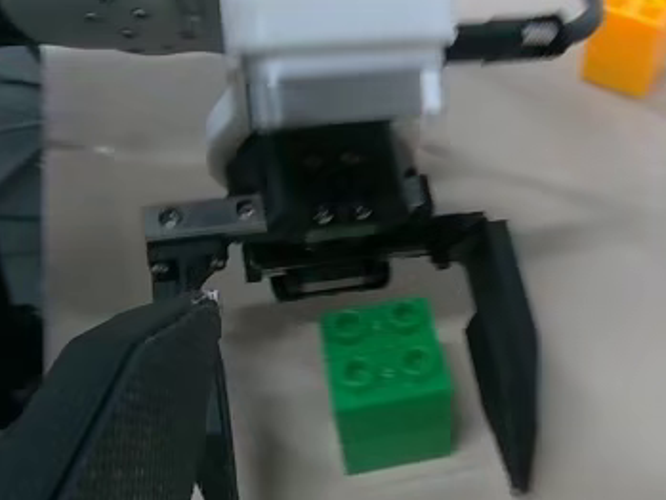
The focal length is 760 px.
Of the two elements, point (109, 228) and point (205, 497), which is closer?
point (205, 497)

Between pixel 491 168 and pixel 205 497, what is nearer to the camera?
pixel 205 497

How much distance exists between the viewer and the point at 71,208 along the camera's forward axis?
299 millimetres

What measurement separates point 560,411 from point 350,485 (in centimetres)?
6.3

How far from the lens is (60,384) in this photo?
0.073m

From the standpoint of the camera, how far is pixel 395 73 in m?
0.158

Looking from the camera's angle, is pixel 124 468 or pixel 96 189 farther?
pixel 96 189

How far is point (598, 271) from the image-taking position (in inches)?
9.56

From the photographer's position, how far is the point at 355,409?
0.617 feet

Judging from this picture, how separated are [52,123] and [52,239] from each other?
7.0cm

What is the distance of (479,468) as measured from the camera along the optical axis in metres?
0.206

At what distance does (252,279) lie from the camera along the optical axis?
0.227 m

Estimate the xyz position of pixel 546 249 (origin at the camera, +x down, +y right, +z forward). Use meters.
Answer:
(0.000, 0.073, 0.252)

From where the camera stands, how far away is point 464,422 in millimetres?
216

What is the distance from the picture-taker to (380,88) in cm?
16.0

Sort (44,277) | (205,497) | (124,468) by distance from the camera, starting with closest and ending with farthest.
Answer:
(124,468)
(205,497)
(44,277)

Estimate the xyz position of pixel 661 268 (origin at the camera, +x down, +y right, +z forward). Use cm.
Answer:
(0.6, 10.9, 24.1)

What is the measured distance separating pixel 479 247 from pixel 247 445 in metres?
0.088

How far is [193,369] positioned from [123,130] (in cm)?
25.2

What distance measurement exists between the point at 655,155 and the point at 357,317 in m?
0.152

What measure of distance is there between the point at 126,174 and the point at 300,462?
14.8 cm

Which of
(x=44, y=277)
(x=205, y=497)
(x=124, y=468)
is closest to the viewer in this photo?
(x=124, y=468)

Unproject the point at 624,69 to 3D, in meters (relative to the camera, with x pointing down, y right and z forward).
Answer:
(-0.075, 0.122, 0.302)
